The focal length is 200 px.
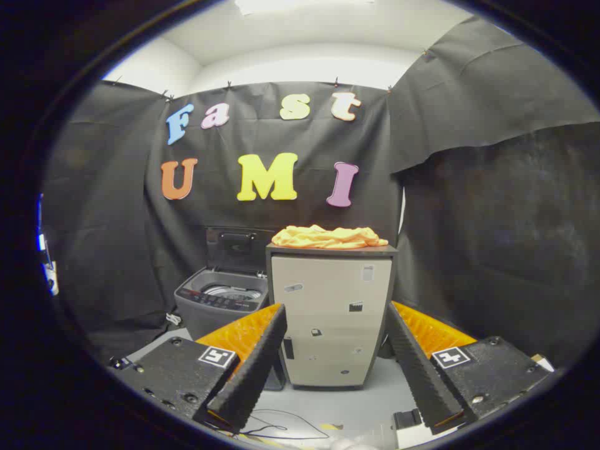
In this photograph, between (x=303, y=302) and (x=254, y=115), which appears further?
(x=254, y=115)

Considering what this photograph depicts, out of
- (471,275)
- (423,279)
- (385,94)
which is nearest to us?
(471,275)

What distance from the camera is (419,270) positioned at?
0.879m

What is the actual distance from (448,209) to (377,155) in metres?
0.611

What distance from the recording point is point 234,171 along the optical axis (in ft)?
3.777

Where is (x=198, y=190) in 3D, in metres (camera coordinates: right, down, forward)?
(-0.677, -0.254, 1.179)

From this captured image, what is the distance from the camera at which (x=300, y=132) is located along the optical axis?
110.0 centimetres

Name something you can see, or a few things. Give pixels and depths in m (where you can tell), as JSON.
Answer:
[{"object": "clothes", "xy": [329, 236], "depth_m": 0.596}, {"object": "black cloth wall", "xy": [115, 206]}, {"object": "thin dark cable", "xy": [284, 428]}, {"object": "pale cabinet", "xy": [329, 315], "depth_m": 0.597}, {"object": "grey floor", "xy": [347, 405]}, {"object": "washing machine", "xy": [217, 306], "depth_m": 0.622}]

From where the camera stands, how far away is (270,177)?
1.146m

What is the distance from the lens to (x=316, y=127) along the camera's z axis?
42.82 inches

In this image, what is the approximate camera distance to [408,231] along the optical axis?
1.018m

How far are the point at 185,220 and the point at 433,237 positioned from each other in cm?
146.2

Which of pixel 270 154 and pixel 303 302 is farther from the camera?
pixel 270 154

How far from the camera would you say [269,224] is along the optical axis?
3.906ft

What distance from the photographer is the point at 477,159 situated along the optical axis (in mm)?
441

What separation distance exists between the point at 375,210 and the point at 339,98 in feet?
2.911

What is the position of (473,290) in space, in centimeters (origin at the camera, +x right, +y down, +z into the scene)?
(59.5, 27.5, 47.3)

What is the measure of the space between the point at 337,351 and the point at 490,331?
1.938 ft
